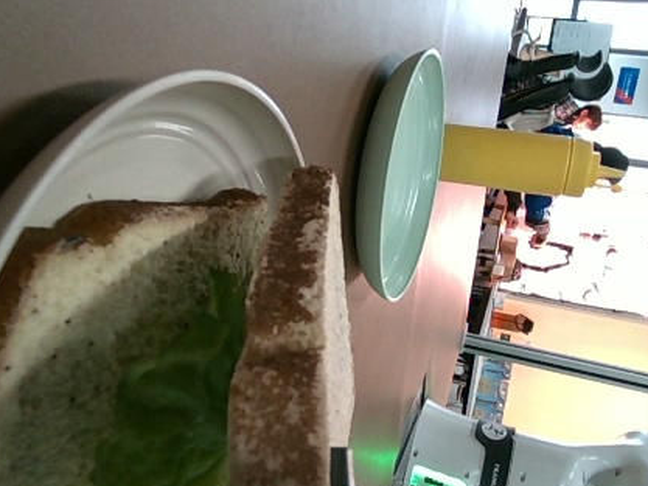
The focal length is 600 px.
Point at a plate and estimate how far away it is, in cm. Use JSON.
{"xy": [414, 162], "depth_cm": 54.9}
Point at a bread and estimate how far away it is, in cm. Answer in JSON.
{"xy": [92, 291], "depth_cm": 15.4}
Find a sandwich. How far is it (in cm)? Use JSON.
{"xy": [162, 345], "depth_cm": 18.8}
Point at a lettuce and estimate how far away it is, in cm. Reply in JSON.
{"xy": [162, 469], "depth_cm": 17.9}
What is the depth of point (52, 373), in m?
0.14
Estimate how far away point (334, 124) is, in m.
0.36
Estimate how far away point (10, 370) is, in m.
0.13
